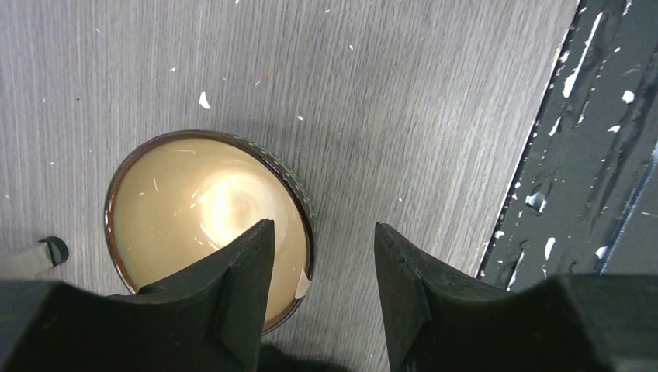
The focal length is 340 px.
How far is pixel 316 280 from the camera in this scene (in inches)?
8.92

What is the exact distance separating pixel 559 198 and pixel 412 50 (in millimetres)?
117

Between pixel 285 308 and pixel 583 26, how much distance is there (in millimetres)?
205

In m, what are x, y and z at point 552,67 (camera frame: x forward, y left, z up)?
(0.174, -0.117, 0.064)

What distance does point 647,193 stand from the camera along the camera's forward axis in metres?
0.177

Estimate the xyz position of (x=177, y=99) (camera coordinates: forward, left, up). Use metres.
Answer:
(0.212, 0.096, 0.056)

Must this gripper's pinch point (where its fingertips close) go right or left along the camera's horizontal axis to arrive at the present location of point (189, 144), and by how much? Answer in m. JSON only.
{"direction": "left", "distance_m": 0.064}

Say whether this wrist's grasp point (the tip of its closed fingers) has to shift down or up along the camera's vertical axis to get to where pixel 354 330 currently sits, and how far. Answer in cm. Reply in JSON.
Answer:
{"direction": "down", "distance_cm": 8.1}

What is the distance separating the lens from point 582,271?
0.194 metres

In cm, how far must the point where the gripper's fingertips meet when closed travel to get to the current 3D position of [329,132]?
7.3

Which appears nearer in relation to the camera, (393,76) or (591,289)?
(591,289)

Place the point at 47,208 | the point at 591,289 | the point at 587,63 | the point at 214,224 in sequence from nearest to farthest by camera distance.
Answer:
the point at 591,289 < the point at 587,63 < the point at 214,224 < the point at 47,208

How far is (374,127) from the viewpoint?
0.196 m

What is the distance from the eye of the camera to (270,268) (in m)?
0.134

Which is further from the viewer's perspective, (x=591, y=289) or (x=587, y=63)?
(x=587, y=63)

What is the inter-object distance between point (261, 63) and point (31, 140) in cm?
18.3

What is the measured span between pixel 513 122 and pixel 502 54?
0.037 metres

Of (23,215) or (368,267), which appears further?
(23,215)

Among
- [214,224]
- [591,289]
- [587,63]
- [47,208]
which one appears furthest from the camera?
[47,208]

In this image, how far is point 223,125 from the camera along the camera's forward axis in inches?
8.31

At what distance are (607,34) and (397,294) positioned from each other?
6.92 inches

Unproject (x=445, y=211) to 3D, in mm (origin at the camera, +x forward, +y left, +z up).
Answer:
(201, -70, -14)

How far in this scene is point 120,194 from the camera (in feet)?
0.555

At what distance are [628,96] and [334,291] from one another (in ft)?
0.647

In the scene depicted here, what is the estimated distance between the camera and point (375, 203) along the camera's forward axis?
0.679 ft

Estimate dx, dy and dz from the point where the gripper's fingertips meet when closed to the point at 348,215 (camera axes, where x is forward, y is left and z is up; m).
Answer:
(0.062, -0.015, 0.000)

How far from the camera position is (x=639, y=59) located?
0.541 ft
